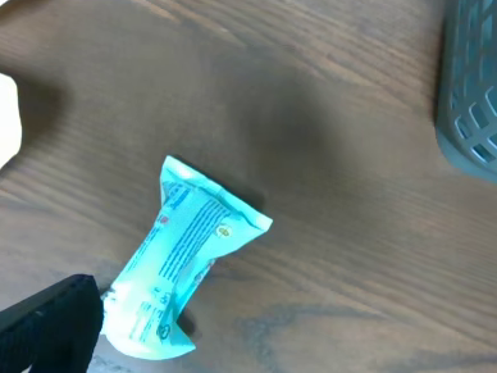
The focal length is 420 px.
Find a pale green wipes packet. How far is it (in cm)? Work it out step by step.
Position in the image: (208, 222)
Endpoints: (121, 350), (221, 187)
Size in pixels = sqrt((221 - 121)**2 + (350 - 187)**2) = 191 px
Real size ~ 11.2 cm
Distance from the camera = focal length * real size / size in pixels = 420 * 11.2 / 191 = 24.6 cm
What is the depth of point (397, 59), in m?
0.398
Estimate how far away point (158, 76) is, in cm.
33.0
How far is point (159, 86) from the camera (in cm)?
32.7
